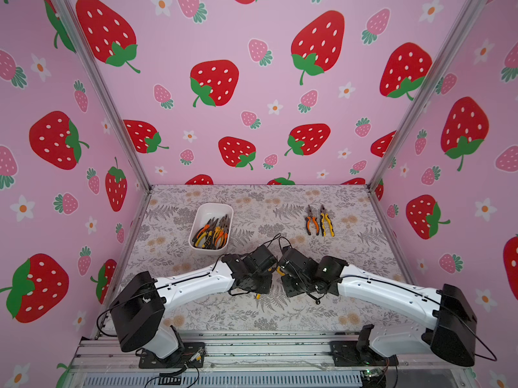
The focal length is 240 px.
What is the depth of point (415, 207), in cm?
95.4
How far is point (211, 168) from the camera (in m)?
1.185
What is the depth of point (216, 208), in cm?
106.7
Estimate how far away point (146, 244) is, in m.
1.016
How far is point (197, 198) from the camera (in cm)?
118.8
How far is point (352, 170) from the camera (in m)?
1.202
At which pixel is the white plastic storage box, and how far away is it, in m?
(204, 212), 1.079 m
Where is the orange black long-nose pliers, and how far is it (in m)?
(310, 217), 1.094 m
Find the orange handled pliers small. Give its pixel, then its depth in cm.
(223, 231), 101.8 cm
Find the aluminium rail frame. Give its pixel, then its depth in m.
(283, 360), 0.746 m
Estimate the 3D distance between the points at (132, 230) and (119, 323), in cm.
74.7
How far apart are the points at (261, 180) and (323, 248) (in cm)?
47.3
